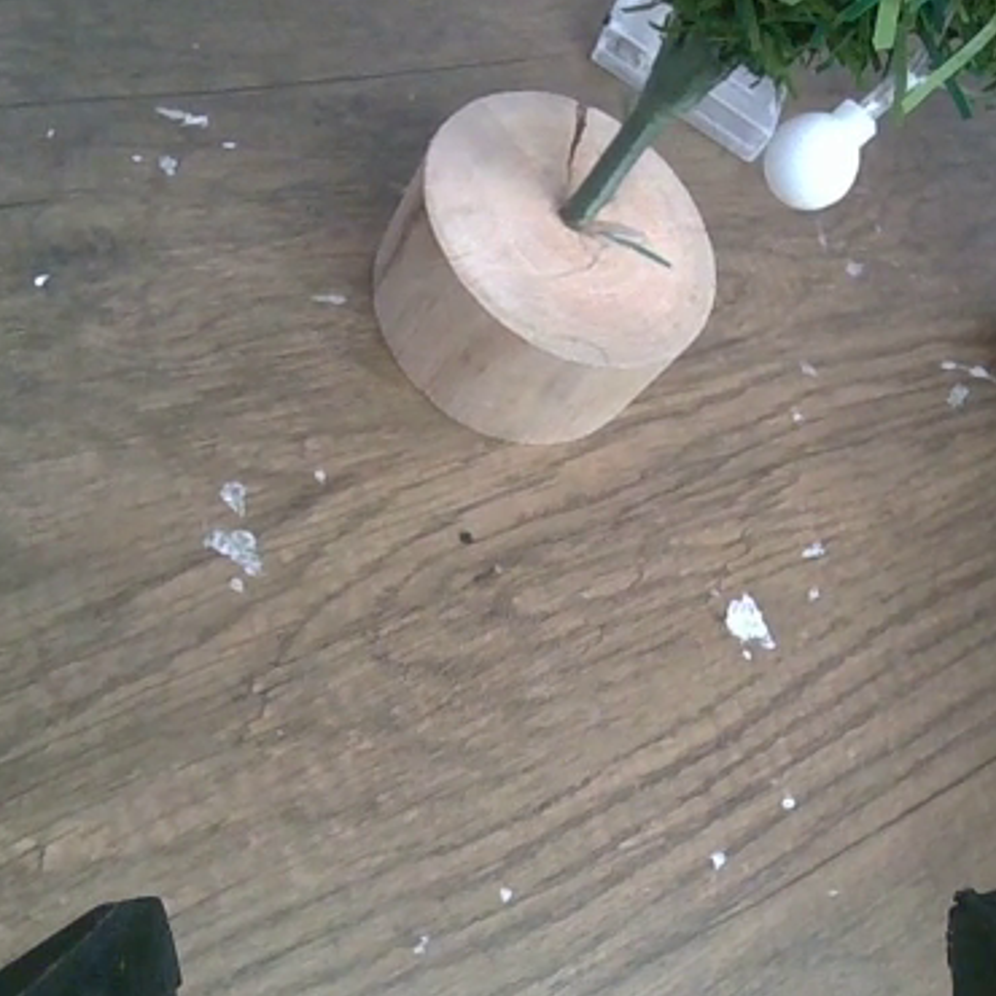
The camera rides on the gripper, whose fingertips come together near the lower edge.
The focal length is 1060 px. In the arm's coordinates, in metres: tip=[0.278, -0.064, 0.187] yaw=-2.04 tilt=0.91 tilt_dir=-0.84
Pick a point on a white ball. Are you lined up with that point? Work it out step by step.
White ball: pixel (816, 149)
Spot straight below the gripper: (247, 991)
Gap right in the picture ≈ 0.052 m
Gap up in the picture ≈ 0.124 m
Picture right, in the arm's axes = (cos(yaw), sin(yaw)) = (cos(-2.04), sin(-2.04)) = (-0.452, -0.892)
Picture up, in the arm's axes = (-sin(yaw), cos(yaw)) = (0.892, -0.452)
Move = gap right × picture right + gap up × picture up = 0.052 × (-0.452, -0.892) + 0.124 × (0.892, -0.452) = (0.087, -0.102) m
New position = tip + move = (0.278, -0.064) + (0.087, -0.102) = (0.365, -0.166) m
Distance to move = √(0.087² + (-0.102)²) = 0.134 m
Lined up (within 0.02 m)? 0.134 ≥ 0.02, so no
